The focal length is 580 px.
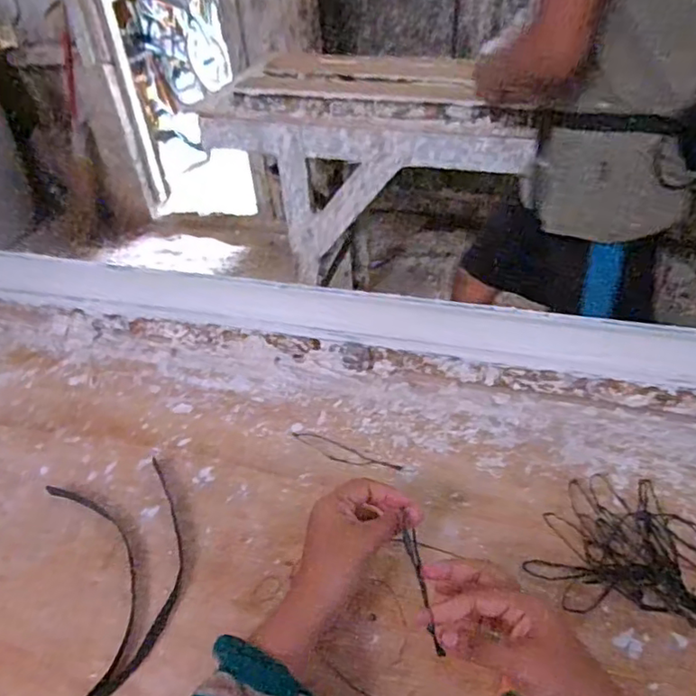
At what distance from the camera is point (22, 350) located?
0.793m

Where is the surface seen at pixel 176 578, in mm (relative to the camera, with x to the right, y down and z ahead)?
(-153, 207, 486)

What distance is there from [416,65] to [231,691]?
5.090 feet

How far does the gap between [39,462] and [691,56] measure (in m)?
1.045

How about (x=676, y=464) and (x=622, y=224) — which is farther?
(x=622, y=224)

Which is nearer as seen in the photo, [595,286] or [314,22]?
[595,286]

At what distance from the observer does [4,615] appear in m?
0.478

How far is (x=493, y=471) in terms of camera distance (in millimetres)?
583

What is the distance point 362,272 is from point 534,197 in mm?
1308

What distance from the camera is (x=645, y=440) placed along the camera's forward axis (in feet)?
1.976

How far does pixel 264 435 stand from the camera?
63.6 centimetres

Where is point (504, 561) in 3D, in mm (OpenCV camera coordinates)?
(141, 195, 498)

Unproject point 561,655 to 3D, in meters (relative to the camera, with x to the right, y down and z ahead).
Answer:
(0.132, 0.191, 0.331)

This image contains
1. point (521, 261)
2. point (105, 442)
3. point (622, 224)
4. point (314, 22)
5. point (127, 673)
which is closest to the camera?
point (127, 673)

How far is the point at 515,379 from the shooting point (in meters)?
0.665

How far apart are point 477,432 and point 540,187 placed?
0.676 metres

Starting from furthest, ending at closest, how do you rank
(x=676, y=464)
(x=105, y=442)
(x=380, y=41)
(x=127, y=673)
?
(x=380, y=41)
(x=105, y=442)
(x=676, y=464)
(x=127, y=673)

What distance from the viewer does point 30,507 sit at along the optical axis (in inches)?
22.26

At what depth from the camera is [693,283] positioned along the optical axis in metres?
2.352

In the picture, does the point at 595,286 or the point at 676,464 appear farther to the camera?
the point at 595,286

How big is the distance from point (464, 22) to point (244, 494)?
214.9 cm

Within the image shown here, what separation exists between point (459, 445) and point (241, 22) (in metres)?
2.207

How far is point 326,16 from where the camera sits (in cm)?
237.9
